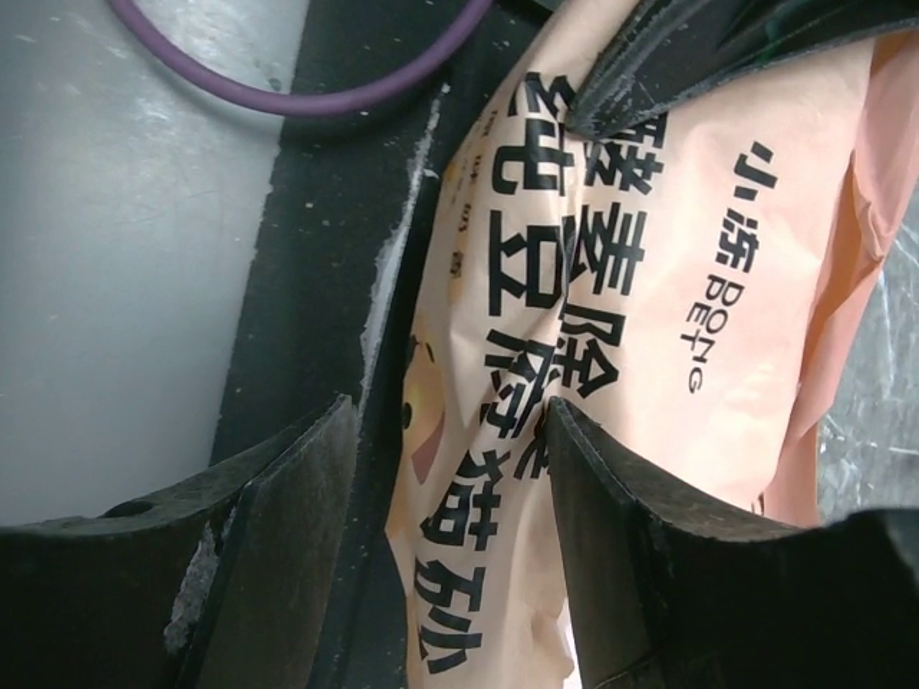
Is the tool tip left of the bag near <629, 276>?
Answer: yes
I need the approach-axis distance from the fingertips to the bag near <629, 276>. Report lengths in cm. No need to be exact. Just the number.
Answer: 2
